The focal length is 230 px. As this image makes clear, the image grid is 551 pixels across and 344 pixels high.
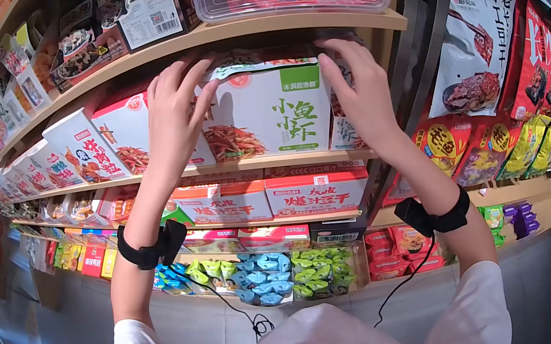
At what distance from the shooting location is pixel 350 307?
1.29 m

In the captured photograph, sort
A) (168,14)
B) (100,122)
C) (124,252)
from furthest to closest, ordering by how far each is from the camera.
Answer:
(100,122) → (124,252) → (168,14)

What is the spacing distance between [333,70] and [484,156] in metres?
0.65

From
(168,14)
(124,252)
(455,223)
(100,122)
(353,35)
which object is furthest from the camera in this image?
(353,35)

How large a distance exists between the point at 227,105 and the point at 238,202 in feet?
0.76

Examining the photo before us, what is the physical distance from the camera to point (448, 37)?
26.2 centimetres

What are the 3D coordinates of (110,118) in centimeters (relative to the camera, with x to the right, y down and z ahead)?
(-25.2, -8.5, 28.0)

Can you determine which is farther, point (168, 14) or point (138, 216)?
point (138, 216)

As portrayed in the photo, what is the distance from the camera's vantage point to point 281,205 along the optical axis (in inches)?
19.24

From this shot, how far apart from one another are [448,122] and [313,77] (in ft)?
1.39

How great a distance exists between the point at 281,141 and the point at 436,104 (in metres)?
0.30

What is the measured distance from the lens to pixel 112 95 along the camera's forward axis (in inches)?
11.14

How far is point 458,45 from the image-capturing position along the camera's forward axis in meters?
0.25

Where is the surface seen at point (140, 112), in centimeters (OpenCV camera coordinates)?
(-19.2, -8.6, 27.9)

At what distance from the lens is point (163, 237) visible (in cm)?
28.0

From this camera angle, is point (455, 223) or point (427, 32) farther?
point (427, 32)

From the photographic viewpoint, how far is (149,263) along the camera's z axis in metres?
0.25

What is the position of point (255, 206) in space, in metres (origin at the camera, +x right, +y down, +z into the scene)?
(-0.041, 0.072, 0.481)

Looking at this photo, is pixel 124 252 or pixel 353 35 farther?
pixel 353 35

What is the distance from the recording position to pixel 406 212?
269 millimetres

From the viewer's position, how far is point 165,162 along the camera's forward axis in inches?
9.11

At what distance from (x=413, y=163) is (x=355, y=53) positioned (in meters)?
0.13

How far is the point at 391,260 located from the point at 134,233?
81.8cm
